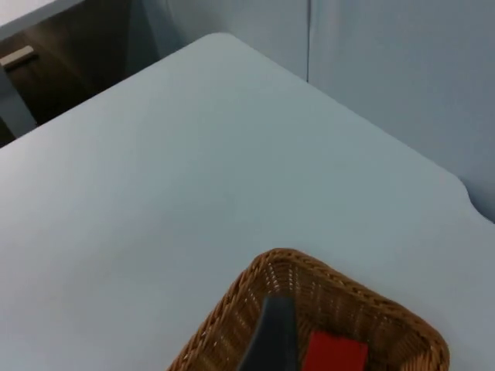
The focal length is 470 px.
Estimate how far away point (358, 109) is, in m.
0.669
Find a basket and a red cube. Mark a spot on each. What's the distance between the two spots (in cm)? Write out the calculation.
Basket: pixel (233, 309), depth ≈ 44.2 cm
Red cube: pixel (333, 354), depth ≈ 41.0 cm
Gap across the image ≈ 9.3 cm
Depth gap = 44.2 − 41.0 = 3.2 cm
Distance = √(gap across the image² + depth gap²) = √(9.3² + 3.2²) = 9.8 cm
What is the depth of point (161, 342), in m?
0.493
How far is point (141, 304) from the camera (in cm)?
52.1
